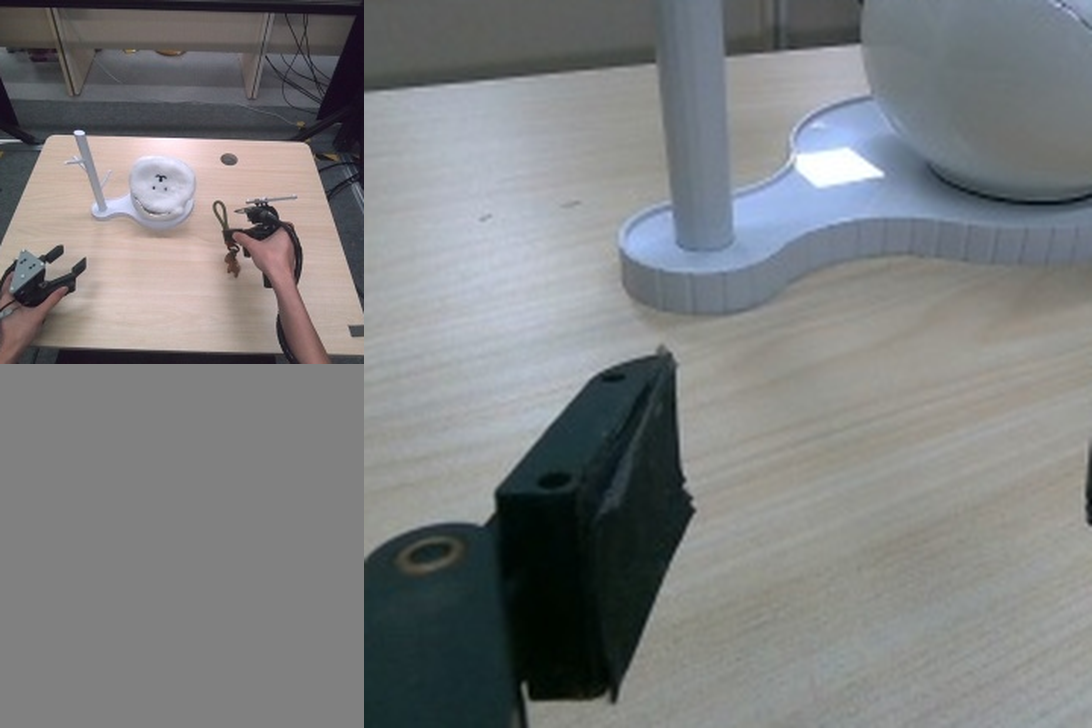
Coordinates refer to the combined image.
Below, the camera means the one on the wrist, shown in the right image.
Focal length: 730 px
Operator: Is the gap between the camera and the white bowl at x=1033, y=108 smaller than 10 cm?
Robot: no
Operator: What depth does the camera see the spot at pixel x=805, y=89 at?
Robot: around 43.7 cm
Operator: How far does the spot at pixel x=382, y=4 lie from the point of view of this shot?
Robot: around 135.1 cm
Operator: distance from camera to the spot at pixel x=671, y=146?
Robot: around 22.5 cm
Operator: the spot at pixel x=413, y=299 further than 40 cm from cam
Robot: no
